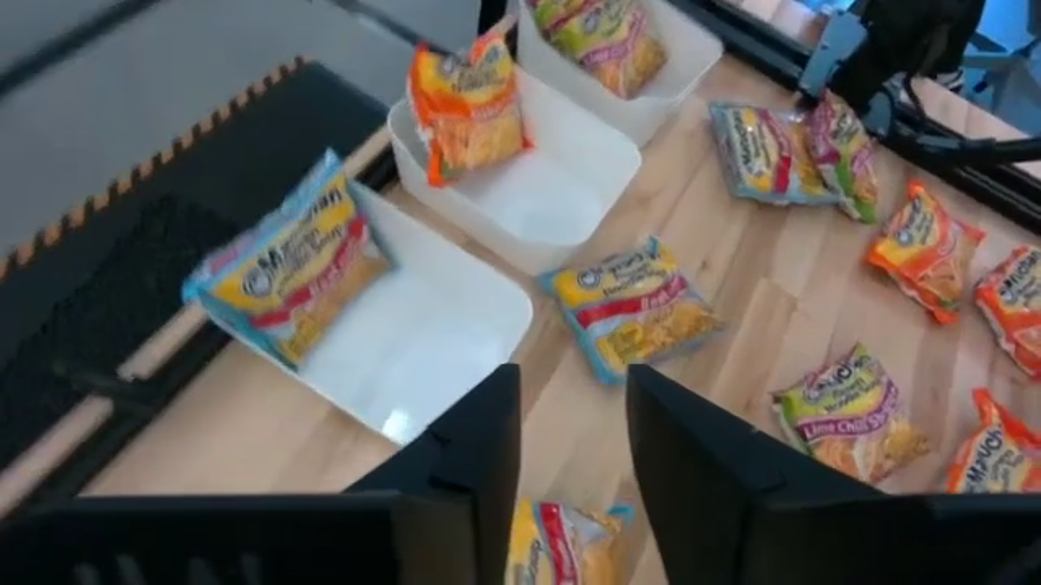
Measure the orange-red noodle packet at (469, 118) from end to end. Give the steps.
Actual span ~ 9.4 cm
Opposite edges: (456, 55), (479, 167)
Span in the image = sqrt((479 - 456)**2 + (167 - 55)**2) = 114 px
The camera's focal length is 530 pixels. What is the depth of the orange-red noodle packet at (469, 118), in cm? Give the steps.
Distance = focal length * actual span / span in the image = 530 * 9.4 / 114 = 43.7 cm
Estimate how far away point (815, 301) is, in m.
0.546
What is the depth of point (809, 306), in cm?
54.3
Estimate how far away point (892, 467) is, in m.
0.449
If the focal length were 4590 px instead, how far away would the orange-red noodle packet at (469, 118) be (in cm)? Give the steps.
Distance = focal length * actual span / span in the image = 4590 * 9.4 / 114 = 378.5 cm
